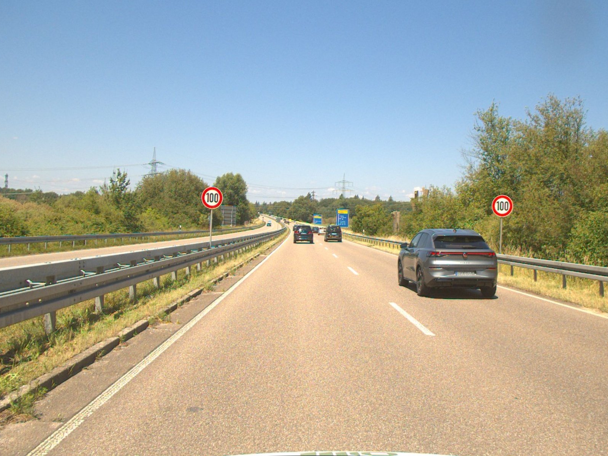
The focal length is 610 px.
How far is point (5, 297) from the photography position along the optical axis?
7.43 meters

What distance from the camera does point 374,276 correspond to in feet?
63.8

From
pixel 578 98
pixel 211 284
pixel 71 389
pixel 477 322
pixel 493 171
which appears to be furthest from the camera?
pixel 493 171

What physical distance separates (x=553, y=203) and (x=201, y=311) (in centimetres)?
2070

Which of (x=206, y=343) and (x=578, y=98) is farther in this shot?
(x=578, y=98)

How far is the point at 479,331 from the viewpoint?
9.08 meters

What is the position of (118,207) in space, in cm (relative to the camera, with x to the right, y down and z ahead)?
(-1714, -184, 5715)

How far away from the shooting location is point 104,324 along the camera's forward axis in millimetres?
8488

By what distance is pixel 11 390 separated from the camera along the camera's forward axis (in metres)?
5.17

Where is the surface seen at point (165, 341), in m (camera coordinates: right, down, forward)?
(-1.87, 1.46, 8.35)

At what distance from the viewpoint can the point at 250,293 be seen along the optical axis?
14329 millimetres

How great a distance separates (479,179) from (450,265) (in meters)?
36.0

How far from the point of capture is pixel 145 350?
25.3 feet

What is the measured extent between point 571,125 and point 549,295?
15927 millimetres

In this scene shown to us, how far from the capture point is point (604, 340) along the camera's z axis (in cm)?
846

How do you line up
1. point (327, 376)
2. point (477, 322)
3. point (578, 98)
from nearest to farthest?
1. point (327, 376)
2. point (477, 322)
3. point (578, 98)

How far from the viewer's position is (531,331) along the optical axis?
9137 mm

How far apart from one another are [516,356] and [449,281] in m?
5.38

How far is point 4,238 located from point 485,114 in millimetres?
29928

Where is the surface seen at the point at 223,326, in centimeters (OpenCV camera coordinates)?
(-123, 145, 944)

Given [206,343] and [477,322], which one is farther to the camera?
[477,322]

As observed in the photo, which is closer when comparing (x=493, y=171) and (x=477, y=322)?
(x=477, y=322)

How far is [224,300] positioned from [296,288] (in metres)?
3.05
